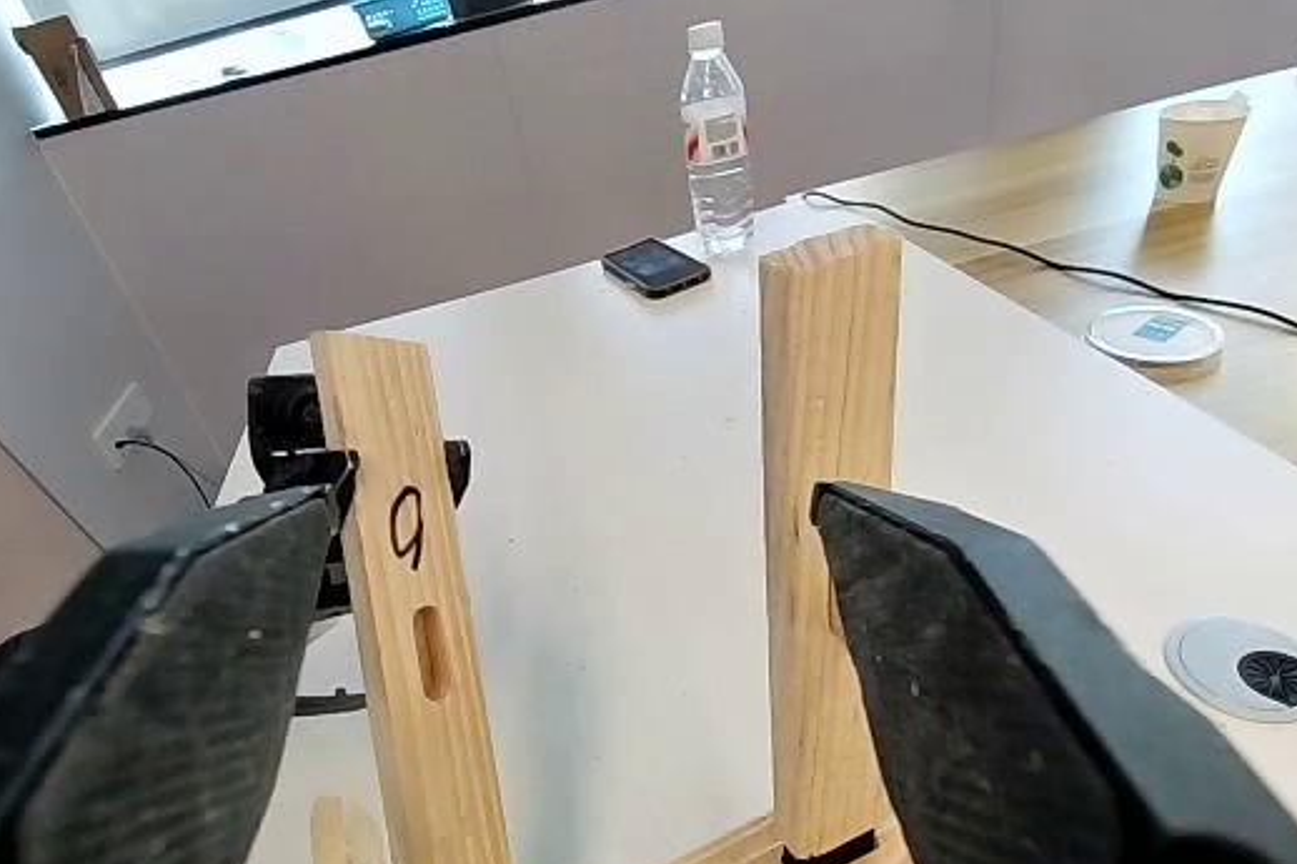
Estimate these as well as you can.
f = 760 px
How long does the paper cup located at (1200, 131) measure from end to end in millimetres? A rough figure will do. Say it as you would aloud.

Ninety-four millimetres

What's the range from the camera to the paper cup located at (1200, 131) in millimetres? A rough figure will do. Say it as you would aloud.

Six hundred ninety-nine millimetres

